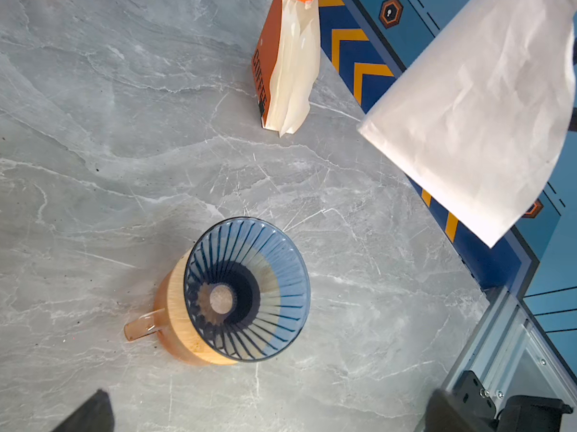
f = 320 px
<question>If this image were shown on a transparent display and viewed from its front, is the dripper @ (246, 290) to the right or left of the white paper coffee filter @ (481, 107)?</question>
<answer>left</answer>
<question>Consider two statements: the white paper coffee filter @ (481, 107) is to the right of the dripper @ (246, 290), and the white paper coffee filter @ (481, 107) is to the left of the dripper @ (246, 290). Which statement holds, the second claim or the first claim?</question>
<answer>the first claim</answer>
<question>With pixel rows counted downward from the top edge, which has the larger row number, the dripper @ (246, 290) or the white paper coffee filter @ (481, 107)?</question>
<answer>the dripper</answer>
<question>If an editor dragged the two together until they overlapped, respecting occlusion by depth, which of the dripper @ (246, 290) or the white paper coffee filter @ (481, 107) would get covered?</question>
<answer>the dripper</answer>
